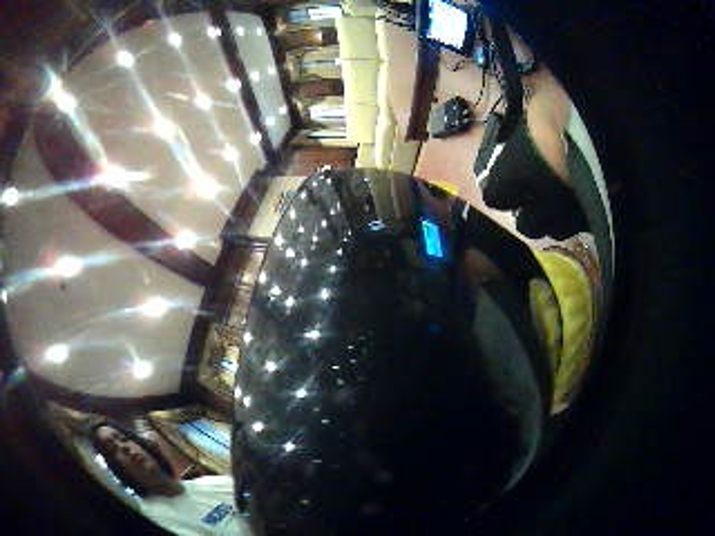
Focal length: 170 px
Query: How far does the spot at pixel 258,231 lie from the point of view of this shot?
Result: Its depth is about 4107 millimetres.
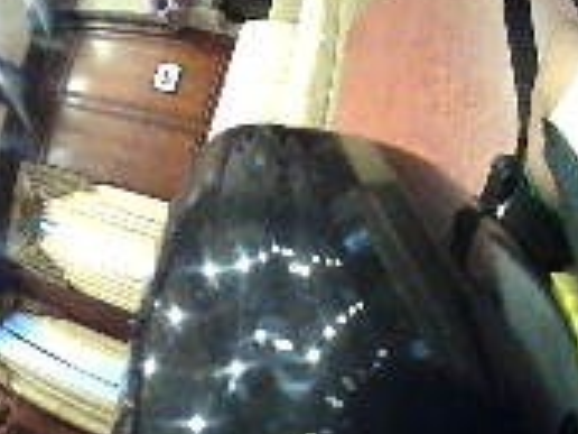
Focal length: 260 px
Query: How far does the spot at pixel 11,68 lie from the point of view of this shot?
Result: Its depth is about 1769 millimetres.
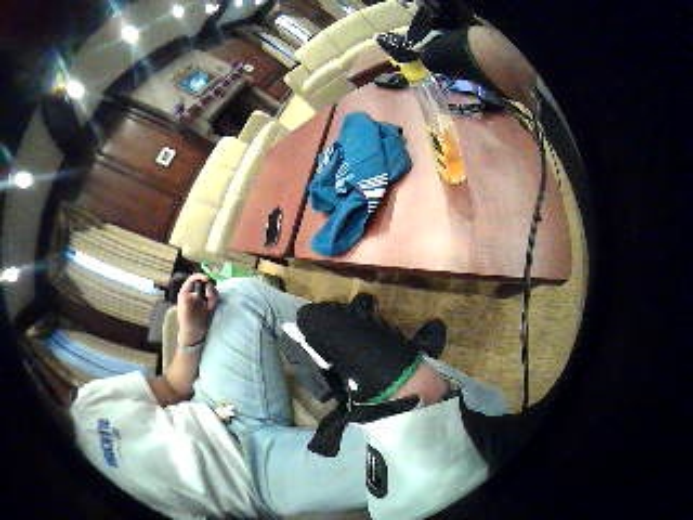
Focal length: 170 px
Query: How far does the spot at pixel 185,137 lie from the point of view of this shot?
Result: Its depth is about 2313 millimetres.
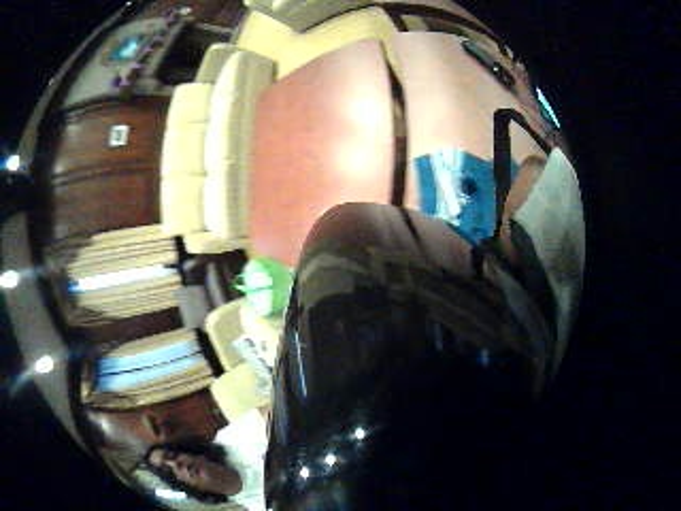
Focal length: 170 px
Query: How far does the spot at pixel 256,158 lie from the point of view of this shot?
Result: Its depth is about 648 millimetres.
